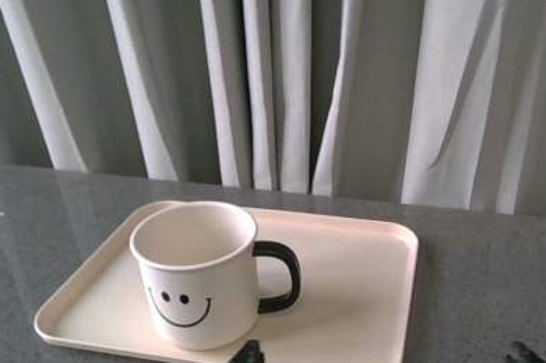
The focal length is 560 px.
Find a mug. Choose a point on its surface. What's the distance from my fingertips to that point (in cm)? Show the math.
Where the fingertips would meet: at (383, 357), depth ≈ 10.0 cm
Mug: at (194, 250), depth ≈ 46.7 cm
Forward = object depth - fingertip depth = 46.7 - 10.0 = 36.7 cm
Right of the fingertips ≈ -13.0 cm
Down from the fingertips ≈ -0.7 cm
Distance = √(forward² + right² + down²) = √(36.7² + (-13.0)² + (-0.7)²) = 38.9 cm
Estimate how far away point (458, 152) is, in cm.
57.5
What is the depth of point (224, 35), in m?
0.564
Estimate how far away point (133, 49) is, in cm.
58.9
